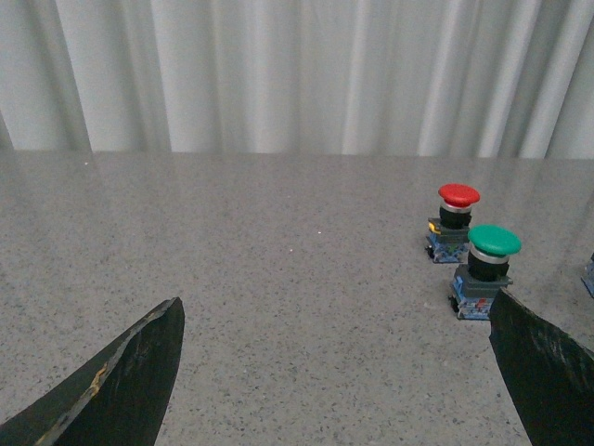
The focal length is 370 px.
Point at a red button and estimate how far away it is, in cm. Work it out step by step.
Pixel: (460, 195)
Opposite edges: (440, 195), (479, 195)
Apparent size = 479 - 440 = 39 px
Real size ≈ 3.7 cm
Depth = focal length × real size / apparent size = 370 × 3.7 / 39 = 35.1 cm
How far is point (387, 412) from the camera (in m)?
0.23
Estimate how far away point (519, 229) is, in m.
0.45
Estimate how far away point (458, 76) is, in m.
0.62
